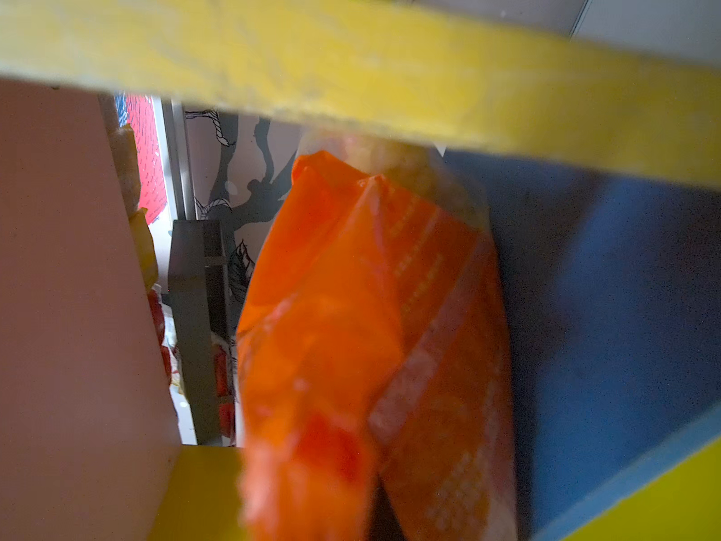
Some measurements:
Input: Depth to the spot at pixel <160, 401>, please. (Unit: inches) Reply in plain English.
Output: Seen from the camera, the spot at pixel <160, 401> lies at a depth of 13.8 in.
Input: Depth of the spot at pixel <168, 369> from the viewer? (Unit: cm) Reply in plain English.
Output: The spot at pixel <168, 369> lies at roughly 37.9 cm from the camera.
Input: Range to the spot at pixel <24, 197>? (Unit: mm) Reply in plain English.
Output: Looking through the camera, the spot at pixel <24, 197> is about 150 mm away.
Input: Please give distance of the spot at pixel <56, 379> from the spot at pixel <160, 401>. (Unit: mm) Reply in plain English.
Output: Between the spot at pixel <56, 379> and the spot at pixel <160, 401>, the distance is 185 mm.
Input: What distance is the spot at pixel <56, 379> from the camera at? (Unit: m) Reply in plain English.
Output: From where the picture was taken, the spot at pixel <56, 379> is about 0.187 m away.
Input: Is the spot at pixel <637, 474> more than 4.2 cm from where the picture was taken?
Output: Yes.
